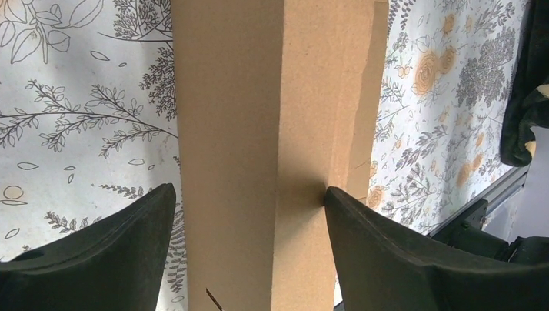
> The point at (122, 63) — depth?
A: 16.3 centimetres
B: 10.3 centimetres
A
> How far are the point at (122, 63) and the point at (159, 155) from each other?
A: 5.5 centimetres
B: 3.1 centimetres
A
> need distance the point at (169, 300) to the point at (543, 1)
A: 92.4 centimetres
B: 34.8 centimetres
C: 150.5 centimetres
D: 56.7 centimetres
D
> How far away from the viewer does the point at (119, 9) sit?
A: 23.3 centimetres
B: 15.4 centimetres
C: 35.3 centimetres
B
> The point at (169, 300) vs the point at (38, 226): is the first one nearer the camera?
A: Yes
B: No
B
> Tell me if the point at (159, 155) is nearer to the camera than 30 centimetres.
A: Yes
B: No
A
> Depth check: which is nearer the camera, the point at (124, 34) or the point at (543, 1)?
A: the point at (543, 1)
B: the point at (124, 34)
B
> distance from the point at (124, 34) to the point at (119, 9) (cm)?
1.1 centimetres
